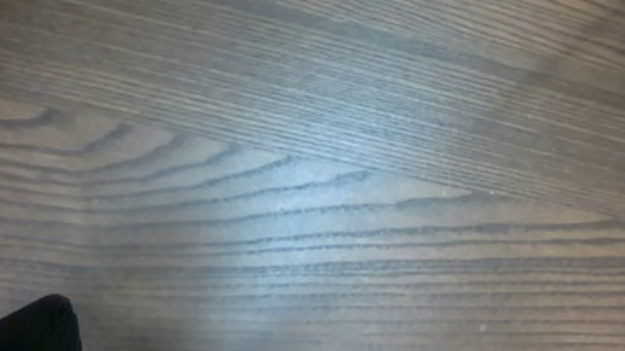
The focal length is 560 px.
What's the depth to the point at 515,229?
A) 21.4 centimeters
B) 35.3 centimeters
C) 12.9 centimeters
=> B
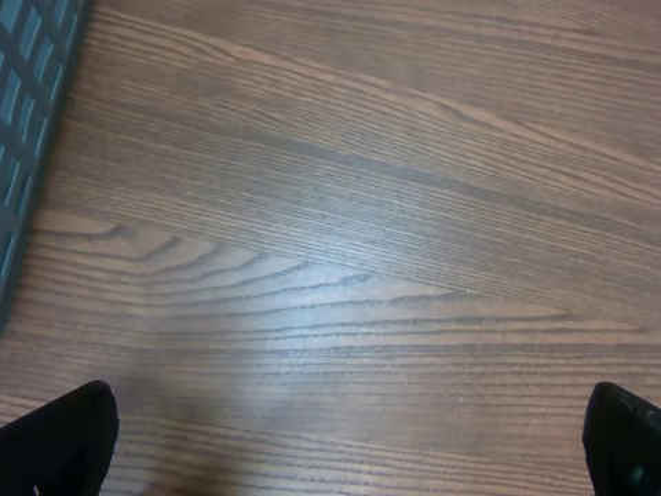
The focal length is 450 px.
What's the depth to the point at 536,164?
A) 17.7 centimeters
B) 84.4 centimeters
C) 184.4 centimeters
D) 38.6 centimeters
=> D
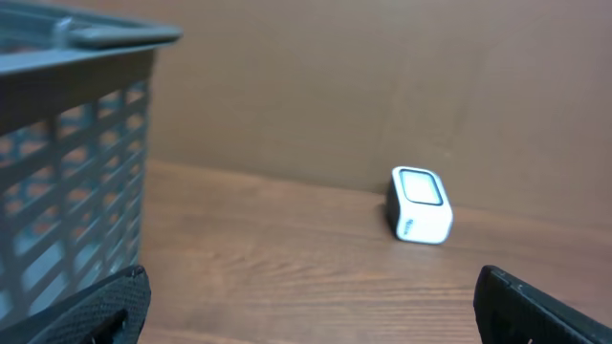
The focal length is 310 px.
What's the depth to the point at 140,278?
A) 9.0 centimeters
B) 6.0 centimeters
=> A
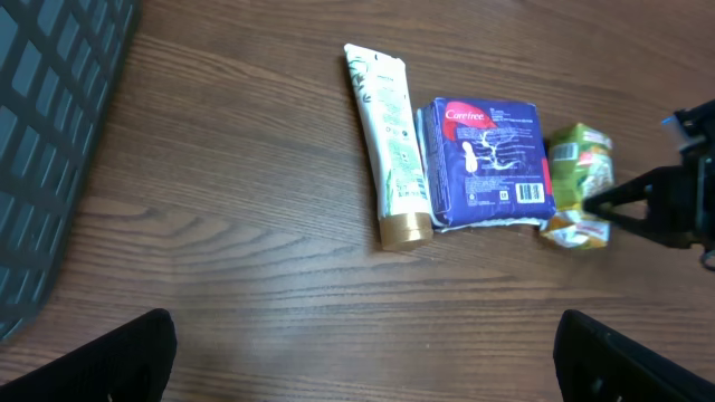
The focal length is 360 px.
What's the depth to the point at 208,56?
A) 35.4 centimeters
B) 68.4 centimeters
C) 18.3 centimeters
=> A
